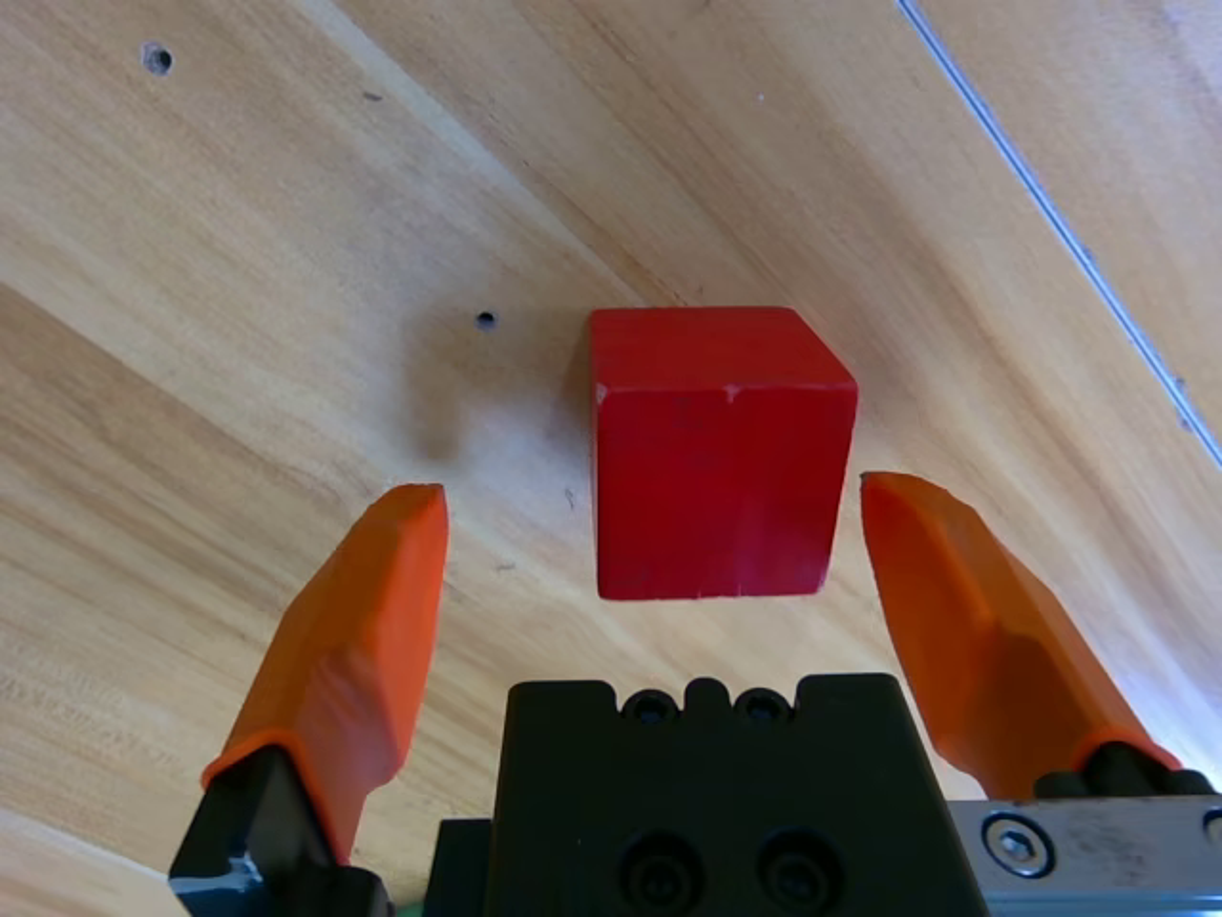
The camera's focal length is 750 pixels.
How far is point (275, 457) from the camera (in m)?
0.156
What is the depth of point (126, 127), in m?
0.125
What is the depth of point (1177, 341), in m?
0.156
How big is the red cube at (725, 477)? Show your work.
Real size ≈ 5.4 cm
Edge pixels: (723, 307), (727, 596)
Size in pixels = sqrt((727 - 723)^2 + (596 - 307)^2) = 289 px
